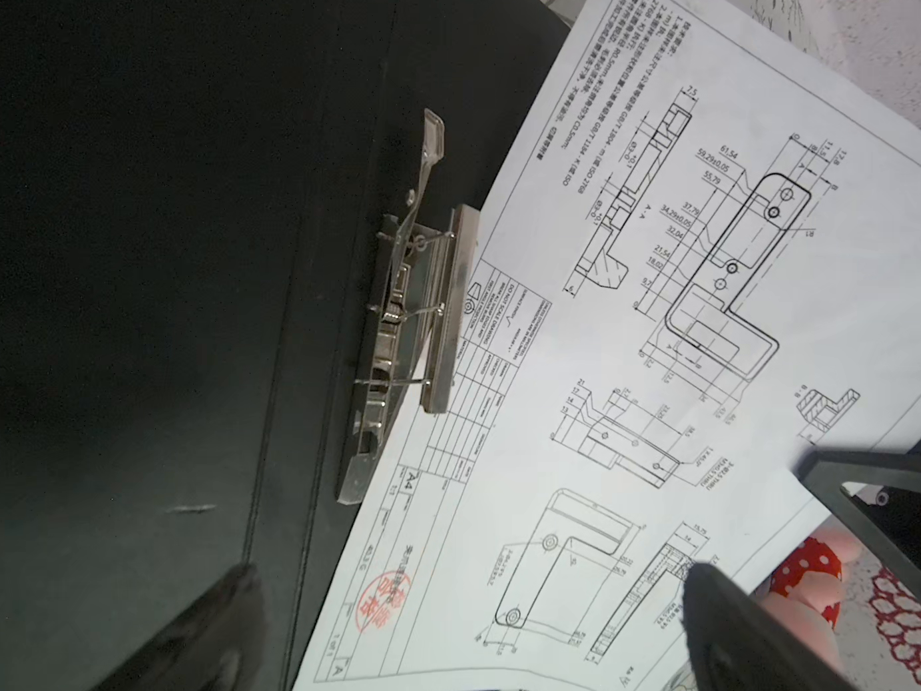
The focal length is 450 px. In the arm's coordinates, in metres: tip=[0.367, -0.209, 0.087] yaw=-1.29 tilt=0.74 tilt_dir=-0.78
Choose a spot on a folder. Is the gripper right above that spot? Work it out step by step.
Folder: pixel (118, 216)
Going straight down, the gripper lands at: (326, 466)
Gap right in the picture ~ -0.051 m
Gap up in the picture ~ 0.076 m
Picture right, in the arm's axes = (cos(yaw), sin(yaw)) = (cos(-1.29), sin(-1.29)) = (0.277, -0.961)
Picture up, in the arm's axes = (-sin(yaw), cos(yaw)) = (0.961, 0.277)
Move = gap right * picture right + gap up * picture up = -0.051 * (0.277, -0.961) + 0.076 * (0.961, 0.277) = (0.059, 0.070) m
New position = tip + move = (0.367, -0.209) + (0.059, 0.070) = (0.426, -0.139) m
Distance to move = sqrt(0.059**2 + 0.070**2) = 0.092 m
Lined up (within 0.02 m)? 0.092 >= 0.02, so no
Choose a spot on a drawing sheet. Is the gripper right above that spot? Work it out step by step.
Drawing sheet: pixel (776, 286)
Going straight down, the gripper lands at: (326, 466)
Gap right in the picture ~ 0.161 m
Gap up in the picture ~ 0.058 m
Picture right, in the arm's axes = (cos(yaw), sin(yaw)) = (cos(-1.29), sin(-1.29)) = (0.277, -0.961)
Picture up, in the arm's axes = (-sin(yaw), cos(yaw)) = (0.961, 0.277)
Move = gap right * picture right + gap up * picture up = 0.161 * (0.277, -0.961) + 0.058 * (0.961, 0.277) = (0.100, -0.139) m
New position = tip + move = (0.367, -0.209) + (0.100, -0.139) = (0.467, -0.348) m
Distance to move = sqrt(0.100**2 + (-0.139)**2) = 0.171 m
Lined up (within 0.02 m)? 0.171 >= 0.02, so no
